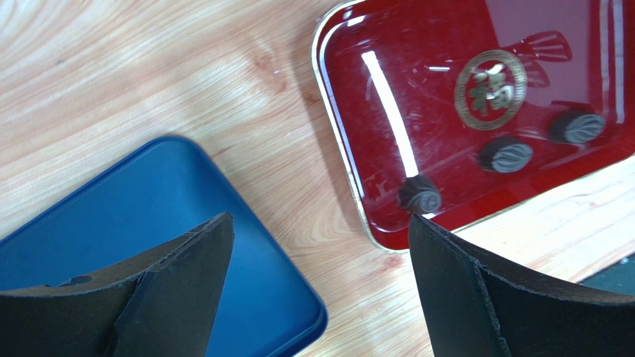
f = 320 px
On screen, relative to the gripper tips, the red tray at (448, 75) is higher.
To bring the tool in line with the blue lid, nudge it left.
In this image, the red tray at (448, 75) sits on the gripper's right.
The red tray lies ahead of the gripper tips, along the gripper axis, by 11.7cm.
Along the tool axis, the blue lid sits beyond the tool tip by 4.7cm.
